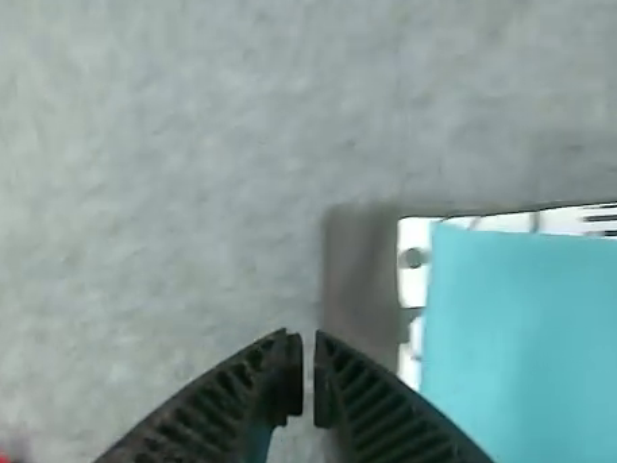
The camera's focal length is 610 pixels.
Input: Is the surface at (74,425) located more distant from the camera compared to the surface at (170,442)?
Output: Yes
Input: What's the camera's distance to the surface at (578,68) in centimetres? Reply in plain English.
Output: Along the camera's viewing axis, the surface at (578,68) is 29.6 centimetres out.
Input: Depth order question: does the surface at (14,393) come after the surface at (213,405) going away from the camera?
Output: Yes
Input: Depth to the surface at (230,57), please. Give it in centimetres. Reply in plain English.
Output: From the viewpoint of this photo, the surface at (230,57) is 30.8 centimetres away.
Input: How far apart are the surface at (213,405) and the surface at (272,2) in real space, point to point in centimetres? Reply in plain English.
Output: The surface at (272,2) lies at a distance from the surface at (213,405) of about 25.2 centimetres.
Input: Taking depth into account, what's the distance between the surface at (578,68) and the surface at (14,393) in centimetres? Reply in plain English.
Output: Between the surface at (578,68) and the surface at (14,393), the distance is 30.9 centimetres.
